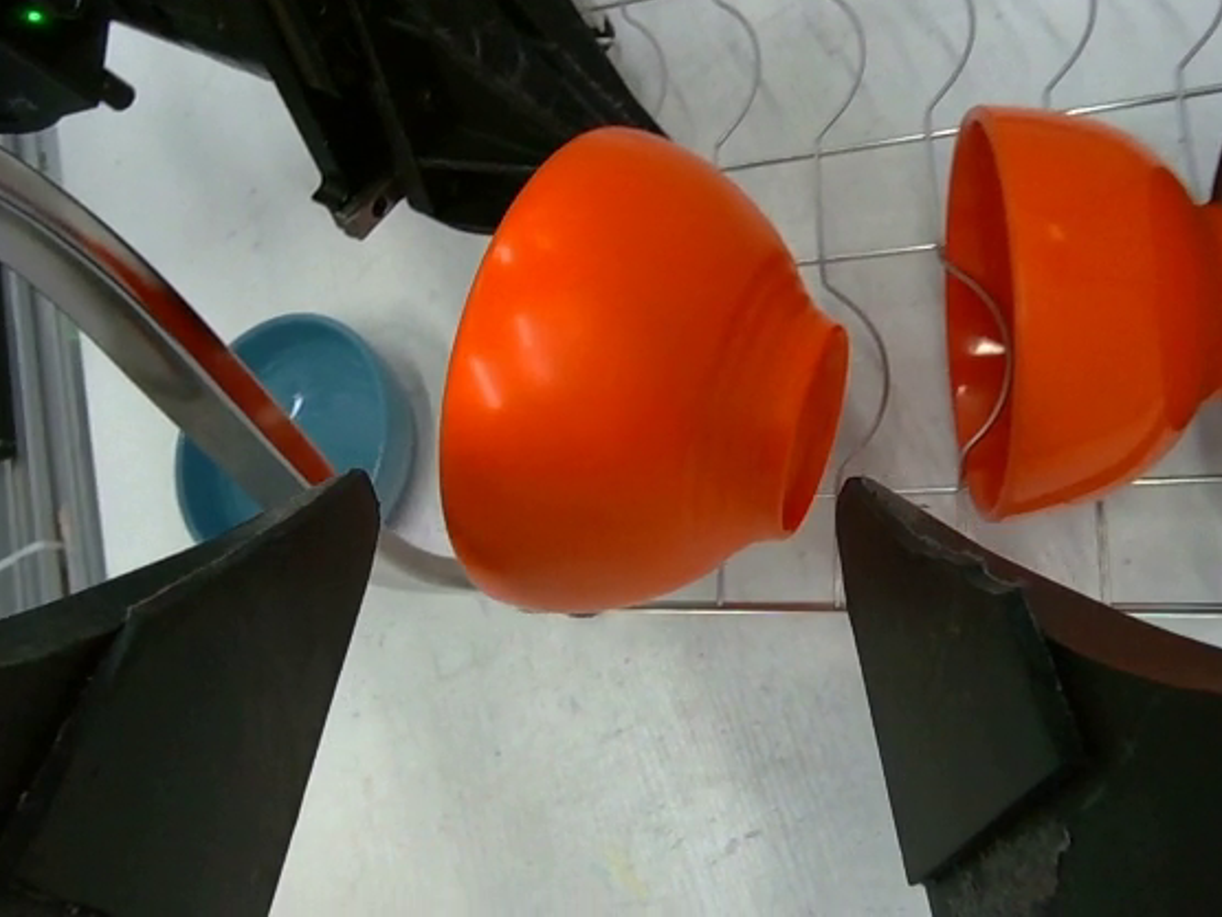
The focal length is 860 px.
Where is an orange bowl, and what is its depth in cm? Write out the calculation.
Location: (1121, 289)
Edges: (1101, 124), (1101, 491)
Apparent span = 491 - 124 = 367 px
Actual span ≈ 8.7 cm
Depth = focal length * actual span / apparent span = 860 * 8.7 / 367 = 20.4 cm
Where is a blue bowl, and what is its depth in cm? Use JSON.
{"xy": [321, 372], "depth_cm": 40.9}
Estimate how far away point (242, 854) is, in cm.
10.1
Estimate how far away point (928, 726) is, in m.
0.105
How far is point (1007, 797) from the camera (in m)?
0.083
